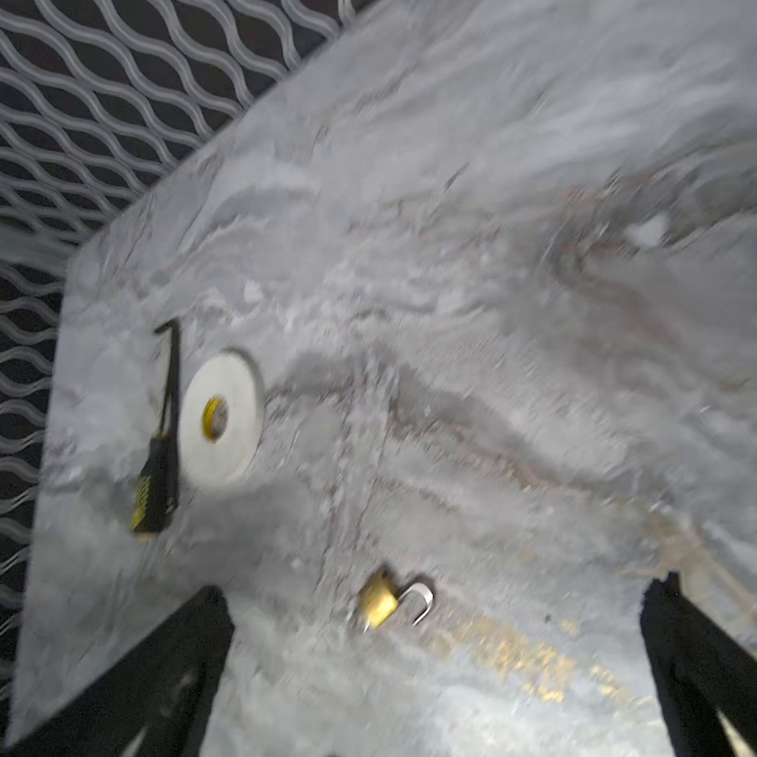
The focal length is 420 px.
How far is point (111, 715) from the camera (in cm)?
6.2
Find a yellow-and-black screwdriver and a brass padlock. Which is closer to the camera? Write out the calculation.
Yellow-and-black screwdriver: at (156, 500), depth: about 41.8 cm
Brass padlock: at (379, 597), depth: about 27.8 cm
Compare the depths: 27.8 < 41.8
Answer: brass padlock
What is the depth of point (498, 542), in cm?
25.5
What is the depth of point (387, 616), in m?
0.278
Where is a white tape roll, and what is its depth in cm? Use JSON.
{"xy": [224, 398], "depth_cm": 40.0}
